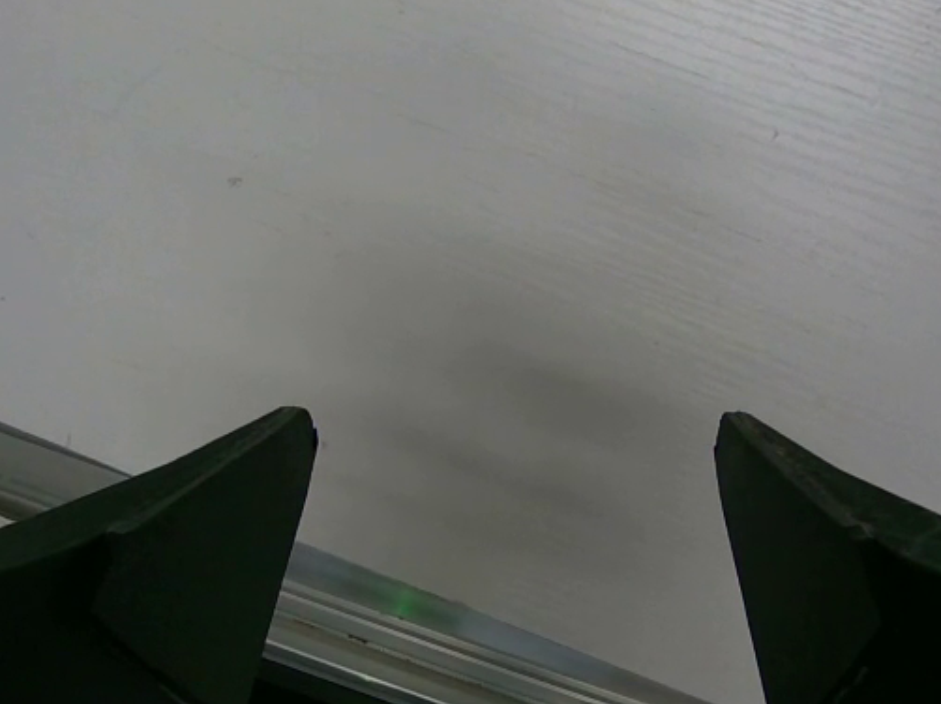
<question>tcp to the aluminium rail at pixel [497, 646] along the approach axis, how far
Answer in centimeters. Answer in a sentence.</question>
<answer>In the gripper's forward direction, the gap from the tips to the aluminium rail at pixel [497, 646] measures 1.7 centimetres.</answer>
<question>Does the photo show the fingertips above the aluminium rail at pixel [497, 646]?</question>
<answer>Yes.</answer>
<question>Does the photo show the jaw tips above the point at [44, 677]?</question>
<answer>Yes.</answer>
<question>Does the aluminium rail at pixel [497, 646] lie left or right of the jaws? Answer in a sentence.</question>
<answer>Relative to the end effector, the aluminium rail at pixel [497, 646] falls on the left.</answer>
